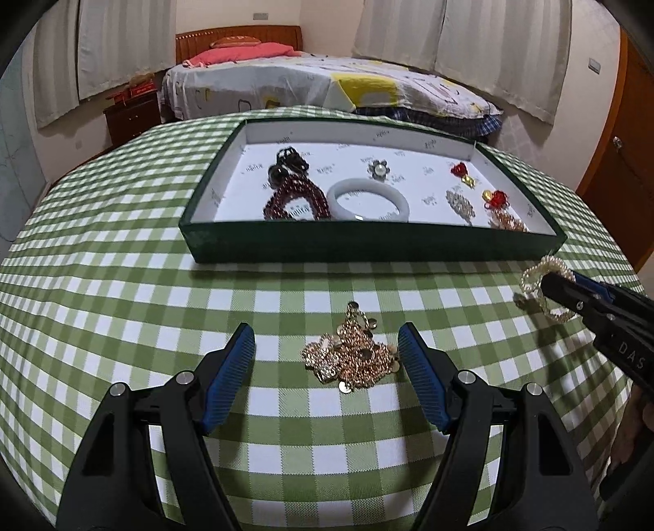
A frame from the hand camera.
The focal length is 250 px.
distance the surface at x=365, y=104 and the surface at x=463, y=132
Report lengths in cm.
78.5 cm
Depth reading at the surface at x=365, y=104? Report lengths in cm.
52.4 cm
Range to the surface at x=463, y=132? Report lengths in cm.
98.7 cm
